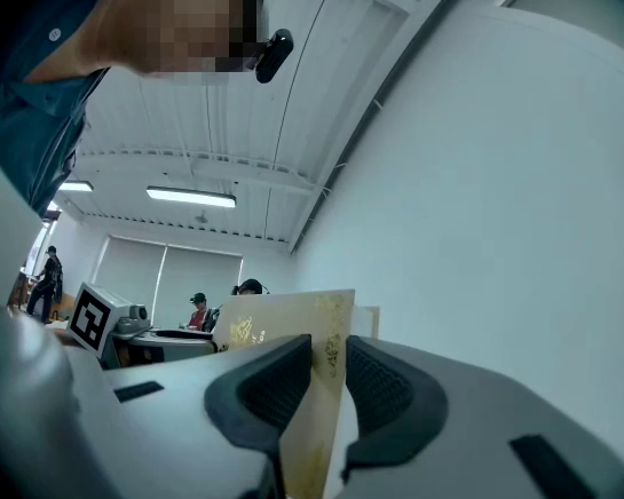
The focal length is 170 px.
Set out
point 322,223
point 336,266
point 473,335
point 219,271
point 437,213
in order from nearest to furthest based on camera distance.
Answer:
point 473,335 → point 437,213 → point 336,266 → point 322,223 → point 219,271

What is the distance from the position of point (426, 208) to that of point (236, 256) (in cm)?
362.0

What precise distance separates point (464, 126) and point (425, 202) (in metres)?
0.365

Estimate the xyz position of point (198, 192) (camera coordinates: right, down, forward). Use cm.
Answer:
(-131.2, -65.1, 180.2)

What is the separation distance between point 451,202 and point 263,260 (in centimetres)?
346.8

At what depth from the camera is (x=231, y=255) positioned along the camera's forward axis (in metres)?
3.559

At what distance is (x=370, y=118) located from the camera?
1225 millimetres

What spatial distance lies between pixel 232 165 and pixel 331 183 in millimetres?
1163

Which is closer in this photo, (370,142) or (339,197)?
(370,142)

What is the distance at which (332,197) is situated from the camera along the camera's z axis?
1884 mm

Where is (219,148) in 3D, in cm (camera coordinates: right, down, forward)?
(-102.1, -109.0, 164.8)

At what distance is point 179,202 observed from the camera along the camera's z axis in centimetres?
247.4

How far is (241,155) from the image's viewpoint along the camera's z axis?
1754 millimetres

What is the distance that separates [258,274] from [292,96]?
9.960 feet

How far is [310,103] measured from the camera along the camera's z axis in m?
1.236

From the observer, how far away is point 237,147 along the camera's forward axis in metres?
1.654

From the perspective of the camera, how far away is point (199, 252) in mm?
3392

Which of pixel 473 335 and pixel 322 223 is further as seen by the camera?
pixel 322 223

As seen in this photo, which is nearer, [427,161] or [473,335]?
[473,335]

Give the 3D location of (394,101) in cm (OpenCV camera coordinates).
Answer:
(54.0, -104.5, 91.1)

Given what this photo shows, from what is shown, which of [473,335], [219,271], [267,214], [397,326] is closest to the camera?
[473,335]

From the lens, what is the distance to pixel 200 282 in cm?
320.9

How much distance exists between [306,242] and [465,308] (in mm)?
2589
